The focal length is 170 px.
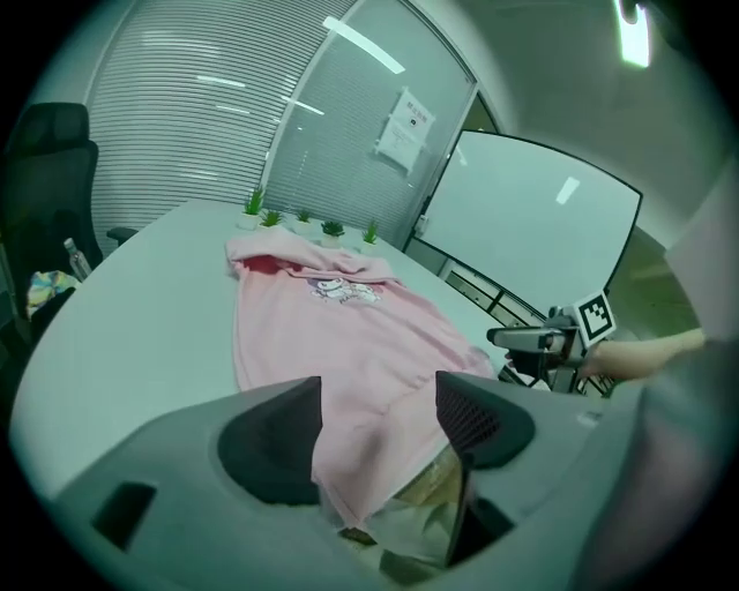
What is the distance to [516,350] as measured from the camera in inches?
8.12

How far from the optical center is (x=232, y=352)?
0.144m

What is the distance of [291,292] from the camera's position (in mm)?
267

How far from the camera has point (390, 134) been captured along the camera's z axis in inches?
33.25

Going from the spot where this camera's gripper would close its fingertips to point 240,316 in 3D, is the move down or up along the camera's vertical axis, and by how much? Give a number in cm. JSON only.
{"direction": "up", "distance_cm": 2.3}

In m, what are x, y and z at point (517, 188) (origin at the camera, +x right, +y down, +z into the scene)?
(0.808, -0.588, 0.736)

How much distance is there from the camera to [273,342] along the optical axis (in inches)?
7.02

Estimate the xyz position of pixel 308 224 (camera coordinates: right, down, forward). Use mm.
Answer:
(-221, -226, 540)

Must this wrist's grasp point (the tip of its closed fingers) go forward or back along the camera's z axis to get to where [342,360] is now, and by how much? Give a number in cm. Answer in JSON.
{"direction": "forward", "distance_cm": 8.5}

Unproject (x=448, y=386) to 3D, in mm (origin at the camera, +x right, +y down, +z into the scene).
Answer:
(38, 48, 79)

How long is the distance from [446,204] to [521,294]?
733mm

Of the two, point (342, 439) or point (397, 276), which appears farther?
point (397, 276)

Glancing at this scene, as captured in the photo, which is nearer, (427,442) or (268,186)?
(427,442)

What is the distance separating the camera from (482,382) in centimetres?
6.6

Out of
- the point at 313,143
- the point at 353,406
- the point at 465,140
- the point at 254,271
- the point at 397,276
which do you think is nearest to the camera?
the point at 353,406

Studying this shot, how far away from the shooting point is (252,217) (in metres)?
0.407

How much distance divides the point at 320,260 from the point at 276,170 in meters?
0.738

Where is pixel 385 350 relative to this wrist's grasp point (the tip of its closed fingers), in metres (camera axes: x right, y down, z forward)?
(0.006, 0.026, 0.121)

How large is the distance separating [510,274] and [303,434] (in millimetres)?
1105

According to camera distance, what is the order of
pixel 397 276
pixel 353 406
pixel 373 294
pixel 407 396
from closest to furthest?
pixel 353 406 < pixel 407 396 < pixel 373 294 < pixel 397 276

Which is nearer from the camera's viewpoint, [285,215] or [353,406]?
[353,406]

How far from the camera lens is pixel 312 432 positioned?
6.9 cm

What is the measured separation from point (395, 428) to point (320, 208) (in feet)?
3.488

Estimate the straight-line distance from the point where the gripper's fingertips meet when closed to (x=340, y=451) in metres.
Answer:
0.085

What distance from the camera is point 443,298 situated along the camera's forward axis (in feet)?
1.775

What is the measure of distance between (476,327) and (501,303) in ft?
6.198

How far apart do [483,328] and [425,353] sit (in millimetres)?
314
